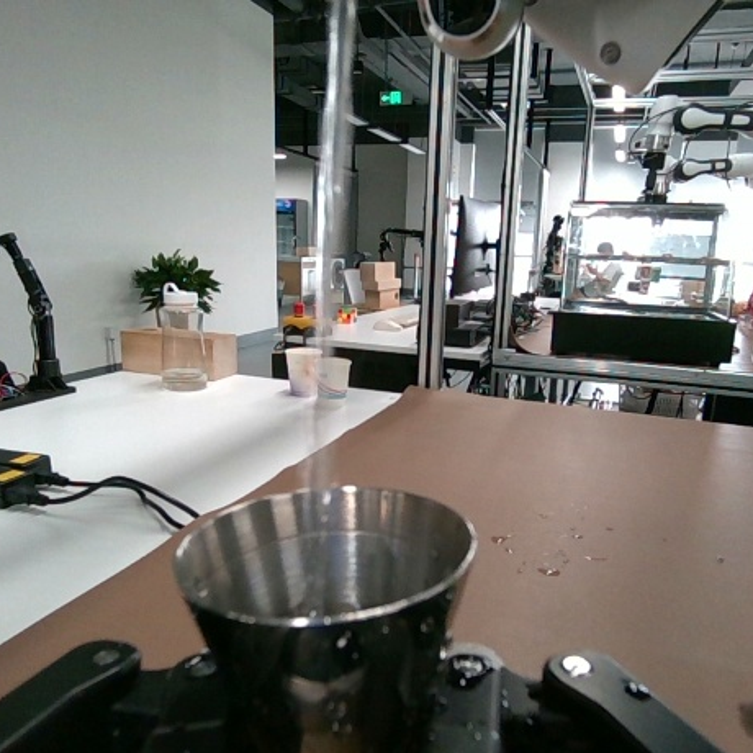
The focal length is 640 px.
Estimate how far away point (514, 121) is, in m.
1.708
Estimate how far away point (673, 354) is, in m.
1.730
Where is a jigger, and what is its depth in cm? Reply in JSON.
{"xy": [323, 593], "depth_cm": 13.5}
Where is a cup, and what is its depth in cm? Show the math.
Pixel: (333, 383)
Edge pixels: (334, 357), (334, 406)
Span in pixels = 406 - 357 = 49 px
Physical span ≈ 9.2 cm
Depth = focal length · physical span / span in pixels = 640 · 9.2 / 49 = 120.2 cm
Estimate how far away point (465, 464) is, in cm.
88.0
